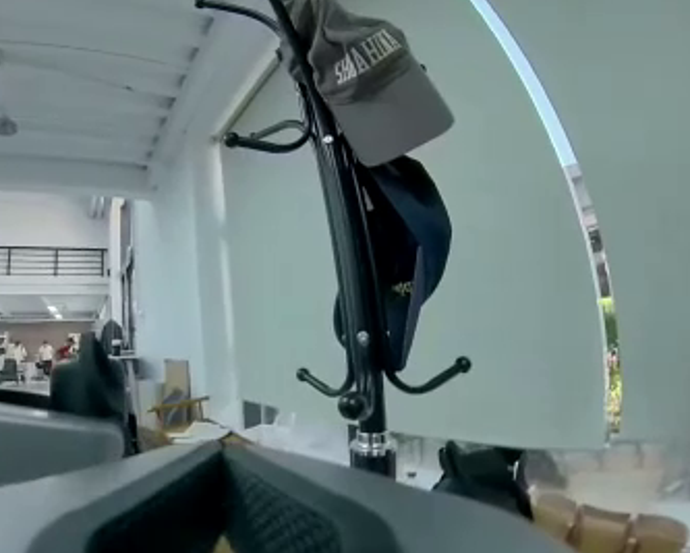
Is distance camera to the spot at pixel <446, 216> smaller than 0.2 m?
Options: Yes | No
No
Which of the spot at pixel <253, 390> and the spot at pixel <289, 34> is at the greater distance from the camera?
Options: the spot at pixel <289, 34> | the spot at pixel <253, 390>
the spot at pixel <253, 390>
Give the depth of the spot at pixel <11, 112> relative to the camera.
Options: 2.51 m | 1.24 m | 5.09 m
1.24 m
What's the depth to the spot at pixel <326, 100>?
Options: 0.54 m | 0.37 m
0.37 m
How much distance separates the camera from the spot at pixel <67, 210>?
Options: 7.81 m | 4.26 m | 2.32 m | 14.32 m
2.32 m
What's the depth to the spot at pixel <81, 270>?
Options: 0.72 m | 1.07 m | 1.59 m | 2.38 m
2.38 m
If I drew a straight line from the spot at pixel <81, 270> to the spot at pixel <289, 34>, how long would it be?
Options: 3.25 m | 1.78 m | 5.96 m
3.25 m
